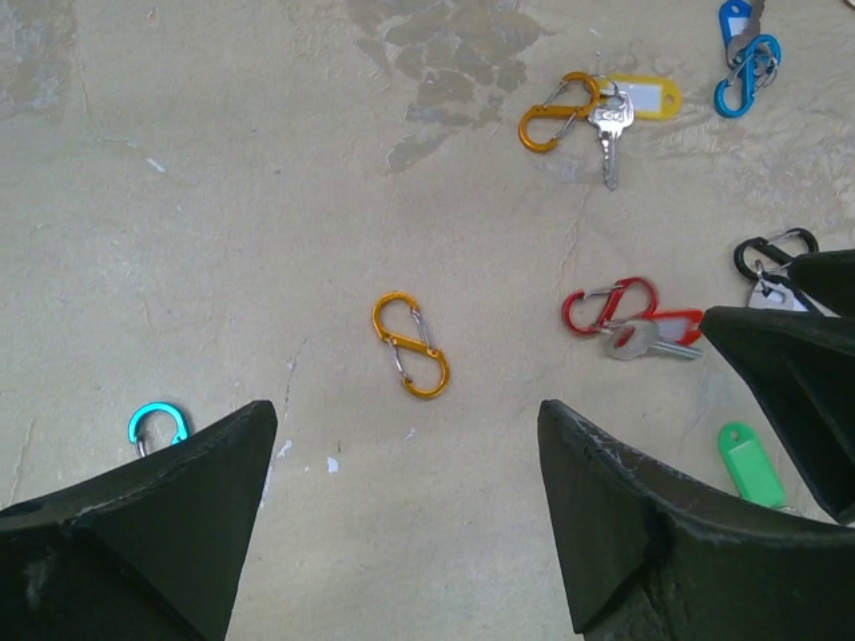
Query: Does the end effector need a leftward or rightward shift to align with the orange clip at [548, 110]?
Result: With the gripper as reference, the orange clip at [548, 110] sits to the right.
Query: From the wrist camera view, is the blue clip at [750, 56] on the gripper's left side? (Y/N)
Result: N
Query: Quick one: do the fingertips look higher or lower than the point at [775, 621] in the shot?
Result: The fingertips are higher in the shot.
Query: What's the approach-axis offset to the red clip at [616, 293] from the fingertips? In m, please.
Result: The remaining forward travel before the fingers are even with the red clip at [616, 293] is 0.105 m.
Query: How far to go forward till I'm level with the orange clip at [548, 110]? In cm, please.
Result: Along where the gripper points, the separation between its tips and the orange clip at [548, 110] is 17.6 cm.
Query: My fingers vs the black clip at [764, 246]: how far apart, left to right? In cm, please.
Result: Relative to the jaws, the side-to-side position of the black clip at [764, 246] is 18.5 cm right.
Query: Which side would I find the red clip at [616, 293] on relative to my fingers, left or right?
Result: To grasp the red clip at [616, 293], the jaws have to slide right.
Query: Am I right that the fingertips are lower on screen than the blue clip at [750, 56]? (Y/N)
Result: Y.
